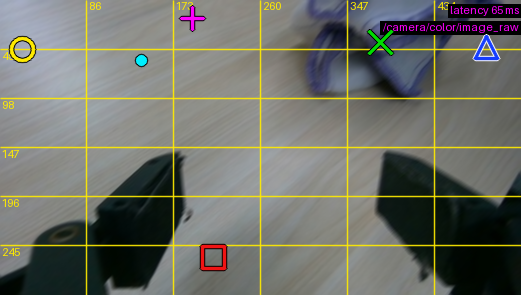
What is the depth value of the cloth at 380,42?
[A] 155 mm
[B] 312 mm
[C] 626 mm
[A] 155 mm
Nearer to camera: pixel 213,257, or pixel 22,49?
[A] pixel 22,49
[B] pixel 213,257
[B] pixel 213,257
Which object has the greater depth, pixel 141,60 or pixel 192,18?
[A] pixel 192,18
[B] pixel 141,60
[A] pixel 192,18
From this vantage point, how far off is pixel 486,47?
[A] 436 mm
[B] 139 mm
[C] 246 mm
[C] 246 mm
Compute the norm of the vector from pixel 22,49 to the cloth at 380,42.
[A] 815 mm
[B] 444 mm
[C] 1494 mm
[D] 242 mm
[D] 242 mm
